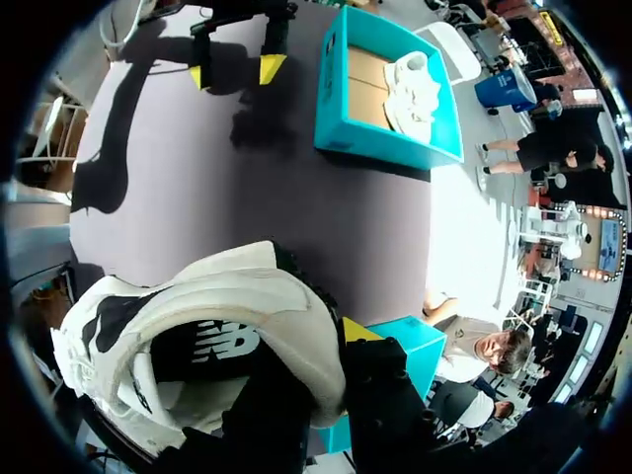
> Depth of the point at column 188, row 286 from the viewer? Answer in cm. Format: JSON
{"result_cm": 7.1}
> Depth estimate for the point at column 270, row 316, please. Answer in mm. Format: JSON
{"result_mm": 69}
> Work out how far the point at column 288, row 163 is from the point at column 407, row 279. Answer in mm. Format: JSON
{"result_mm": 403}
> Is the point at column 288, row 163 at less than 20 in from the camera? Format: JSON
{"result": true}
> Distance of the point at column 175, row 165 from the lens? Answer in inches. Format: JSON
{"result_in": 11.7}
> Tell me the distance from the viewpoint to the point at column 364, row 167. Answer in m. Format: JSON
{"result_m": 0.436}
